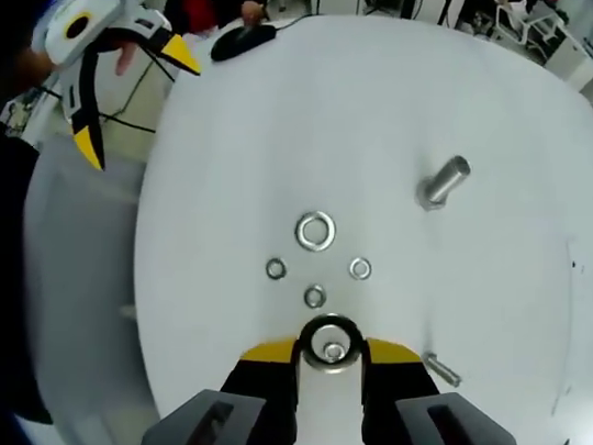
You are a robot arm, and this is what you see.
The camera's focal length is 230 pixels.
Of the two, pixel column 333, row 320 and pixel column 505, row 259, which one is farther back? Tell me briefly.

Pixel column 505, row 259, by depth.

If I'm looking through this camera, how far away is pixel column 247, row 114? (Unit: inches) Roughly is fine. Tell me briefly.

Depth: 10 in.

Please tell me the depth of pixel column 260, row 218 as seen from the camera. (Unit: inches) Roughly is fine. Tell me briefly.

Depth: 9 in.

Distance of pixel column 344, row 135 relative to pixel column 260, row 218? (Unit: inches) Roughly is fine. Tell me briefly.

5 in

